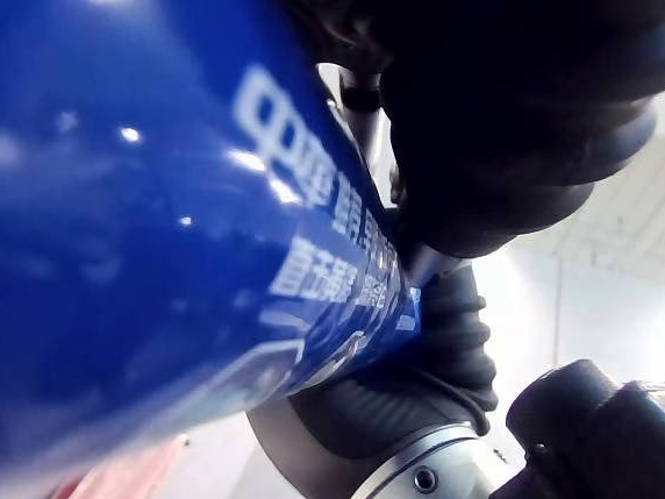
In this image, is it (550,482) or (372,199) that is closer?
(372,199)

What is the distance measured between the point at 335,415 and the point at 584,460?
0.317 feet

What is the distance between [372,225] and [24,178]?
7.3 cm

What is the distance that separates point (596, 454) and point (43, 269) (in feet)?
0.469

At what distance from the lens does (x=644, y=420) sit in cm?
9.7

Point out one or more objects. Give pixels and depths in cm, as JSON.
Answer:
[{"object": "blue tube", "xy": [141, 195], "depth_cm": 4.9}]

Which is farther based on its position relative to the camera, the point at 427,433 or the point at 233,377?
the point at 427,433

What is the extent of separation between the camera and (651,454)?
9.2 centimetres

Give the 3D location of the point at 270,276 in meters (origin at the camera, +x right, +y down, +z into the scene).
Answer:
(-0.011, 0.005, 0.065)

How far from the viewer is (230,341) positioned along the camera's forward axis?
0.063 metres

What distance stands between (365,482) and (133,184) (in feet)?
0.525

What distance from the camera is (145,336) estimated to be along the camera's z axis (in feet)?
0.170

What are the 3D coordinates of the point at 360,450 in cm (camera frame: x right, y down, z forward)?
(1.3, 9.0, 15.6)

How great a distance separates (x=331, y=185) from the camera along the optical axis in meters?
0.077

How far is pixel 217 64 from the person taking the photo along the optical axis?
0.051 m

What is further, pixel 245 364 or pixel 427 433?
pixel 427 433

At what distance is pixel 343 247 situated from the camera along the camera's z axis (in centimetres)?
8.6

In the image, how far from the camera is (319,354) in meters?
0.093
